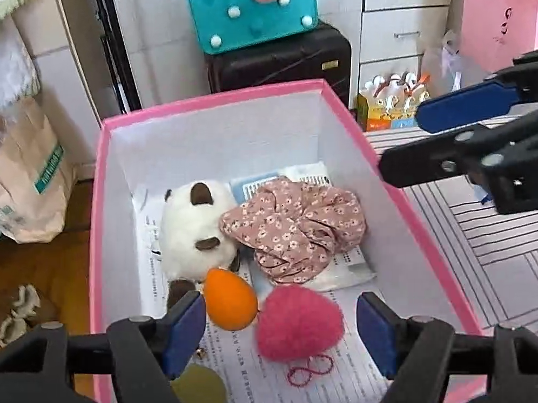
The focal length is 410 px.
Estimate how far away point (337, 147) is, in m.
0.356
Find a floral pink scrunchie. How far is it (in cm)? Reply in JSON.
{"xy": [296, 229], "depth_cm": 29.3}
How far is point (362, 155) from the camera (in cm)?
30.4
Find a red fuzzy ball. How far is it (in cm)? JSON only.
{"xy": [300, 321], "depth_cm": 27.6}
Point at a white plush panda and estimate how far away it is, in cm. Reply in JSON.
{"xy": [188, 235], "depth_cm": 30.0}
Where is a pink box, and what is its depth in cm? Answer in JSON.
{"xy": [410, 219], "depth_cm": 25.4}
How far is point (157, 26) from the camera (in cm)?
96.8
